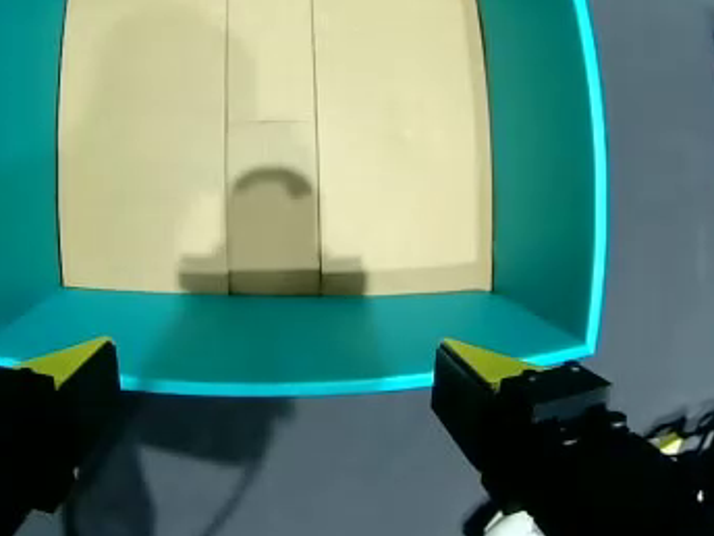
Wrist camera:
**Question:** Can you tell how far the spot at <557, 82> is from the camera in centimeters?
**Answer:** 23.8 cm.

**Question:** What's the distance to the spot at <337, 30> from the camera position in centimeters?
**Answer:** 30.2 cm.

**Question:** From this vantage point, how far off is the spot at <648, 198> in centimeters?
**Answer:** 38.7 cm.

